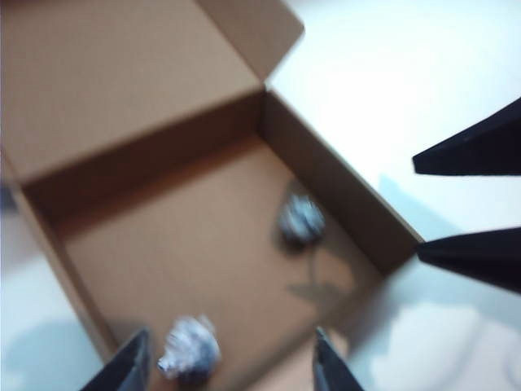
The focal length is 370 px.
(1) So if I just push forward from here, do I pass within 4cm of the box at pixel (155,158)? (yes/no)
Solution: No
(2) What is the distance between the camera and the box at pixel (155,158)? I need it in centimetres.
Solution: Estimated at 29.8cm.
